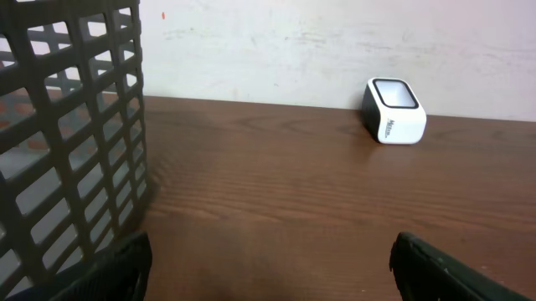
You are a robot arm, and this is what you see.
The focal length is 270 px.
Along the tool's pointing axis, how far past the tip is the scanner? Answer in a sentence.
The fingertips would come level with the scanner after a forward move of 15.1 inches.

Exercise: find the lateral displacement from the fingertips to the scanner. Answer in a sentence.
The lateral offset of the scanner from the gripper fingertips is 8.5 inches right.

